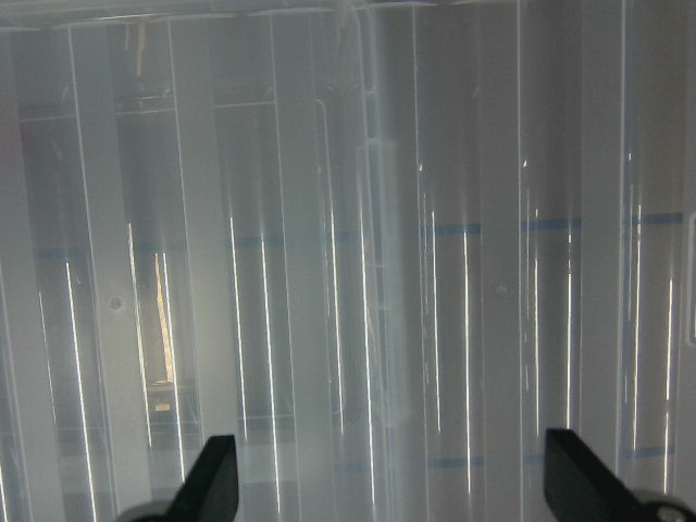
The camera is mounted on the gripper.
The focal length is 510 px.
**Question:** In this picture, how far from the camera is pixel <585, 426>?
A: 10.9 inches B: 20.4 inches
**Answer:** B: 20.4 inches

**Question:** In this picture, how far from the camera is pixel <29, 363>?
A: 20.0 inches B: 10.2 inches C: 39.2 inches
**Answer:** A: 20.0 inches

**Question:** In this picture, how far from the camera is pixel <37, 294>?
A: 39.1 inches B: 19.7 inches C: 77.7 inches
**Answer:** B: 19.7 inches

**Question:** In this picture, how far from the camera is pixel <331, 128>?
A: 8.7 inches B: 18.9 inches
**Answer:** B: 18.9 inches

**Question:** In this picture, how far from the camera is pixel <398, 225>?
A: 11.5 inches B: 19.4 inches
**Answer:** B: 19.4 inches

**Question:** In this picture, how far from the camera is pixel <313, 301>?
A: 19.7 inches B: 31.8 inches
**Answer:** A: 19.7 inches

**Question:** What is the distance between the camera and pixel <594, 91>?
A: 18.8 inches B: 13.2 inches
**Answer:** A: 18.8 inches

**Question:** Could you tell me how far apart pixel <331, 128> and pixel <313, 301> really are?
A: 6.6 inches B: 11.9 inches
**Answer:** A: 6.6 inches

